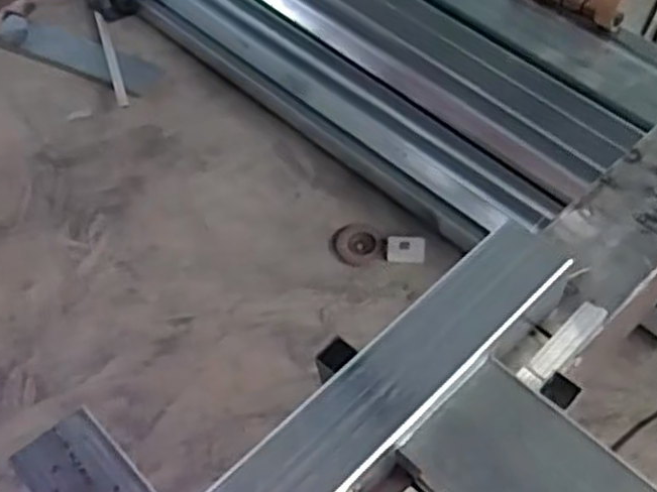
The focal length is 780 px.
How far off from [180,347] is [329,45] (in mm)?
809

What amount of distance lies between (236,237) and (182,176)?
0.20 meters

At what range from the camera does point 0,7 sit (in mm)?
2028

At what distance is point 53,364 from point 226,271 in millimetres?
352

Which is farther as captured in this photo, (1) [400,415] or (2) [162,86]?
(2) [162,86]

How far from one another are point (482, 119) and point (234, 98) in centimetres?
58.4

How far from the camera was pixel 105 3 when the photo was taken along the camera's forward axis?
78.30 inches

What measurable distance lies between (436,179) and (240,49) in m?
0.58

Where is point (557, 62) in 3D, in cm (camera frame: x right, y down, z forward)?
(50.8, -40.9, 171.2)

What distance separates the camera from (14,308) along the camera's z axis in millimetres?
1516

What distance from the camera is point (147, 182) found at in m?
1.68

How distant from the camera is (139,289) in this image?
59.61 inches

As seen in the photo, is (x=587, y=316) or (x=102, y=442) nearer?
(x=587, y=316)

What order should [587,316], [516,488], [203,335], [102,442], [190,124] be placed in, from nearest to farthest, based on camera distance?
1. [516,488]
2. [587,316]
3. [102,442]
4. [203,335]
5. [190,124]

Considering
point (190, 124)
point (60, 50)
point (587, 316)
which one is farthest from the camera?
point (60, 50)

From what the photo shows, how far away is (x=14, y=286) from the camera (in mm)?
1547

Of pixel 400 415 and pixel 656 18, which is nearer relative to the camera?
pixel 400 415

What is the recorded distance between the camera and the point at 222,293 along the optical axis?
1.49 meters

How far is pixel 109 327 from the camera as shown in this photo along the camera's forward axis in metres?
1.46

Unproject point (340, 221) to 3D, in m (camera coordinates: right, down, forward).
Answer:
(0.025, -0.051, 1.598)

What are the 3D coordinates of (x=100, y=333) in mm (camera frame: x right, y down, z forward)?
(-420, 161, 1457)

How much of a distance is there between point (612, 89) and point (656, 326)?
0.55 metres

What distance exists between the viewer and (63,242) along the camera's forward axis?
5.308ft
